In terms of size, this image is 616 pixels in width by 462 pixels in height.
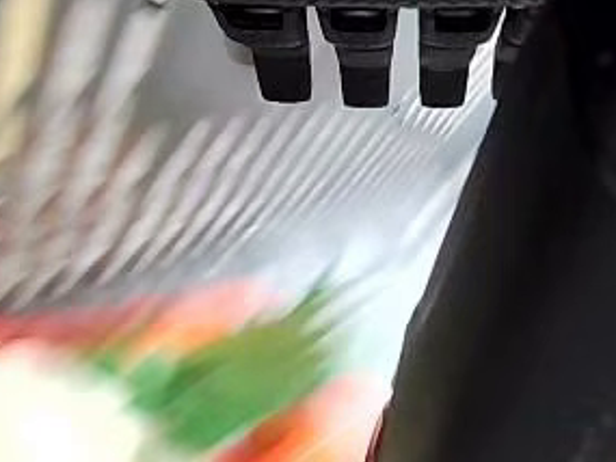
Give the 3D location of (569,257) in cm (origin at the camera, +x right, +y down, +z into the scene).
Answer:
(2.3, 0.3, 5.5)

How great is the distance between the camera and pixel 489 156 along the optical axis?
0.065m

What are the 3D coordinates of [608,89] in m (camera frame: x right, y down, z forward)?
(0.024, -0.011, 0.050)

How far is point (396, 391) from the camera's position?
80mm

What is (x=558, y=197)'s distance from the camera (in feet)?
0.179

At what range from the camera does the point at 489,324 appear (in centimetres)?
6.3

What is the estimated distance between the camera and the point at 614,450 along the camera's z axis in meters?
0.062

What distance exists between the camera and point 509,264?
0.196 ft

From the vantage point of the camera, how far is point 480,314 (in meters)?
0.063

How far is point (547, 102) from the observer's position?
0.181ft

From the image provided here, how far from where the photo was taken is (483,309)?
6.3cm

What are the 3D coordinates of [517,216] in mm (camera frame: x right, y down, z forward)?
(20, -1, 59)
